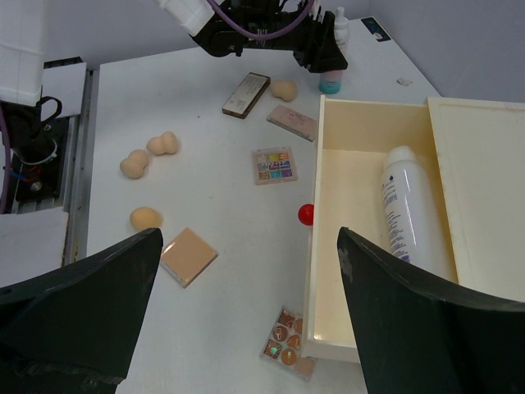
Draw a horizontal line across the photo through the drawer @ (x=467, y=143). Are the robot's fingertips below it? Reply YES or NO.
YES.
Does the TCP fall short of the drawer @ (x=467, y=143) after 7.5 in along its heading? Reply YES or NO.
NO
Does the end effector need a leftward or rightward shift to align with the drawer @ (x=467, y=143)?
The drawer @ (x=467, y=143)? right.
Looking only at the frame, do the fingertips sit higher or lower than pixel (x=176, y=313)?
In the frame, the fingertips appear higher than pixel (x=176, y=313).
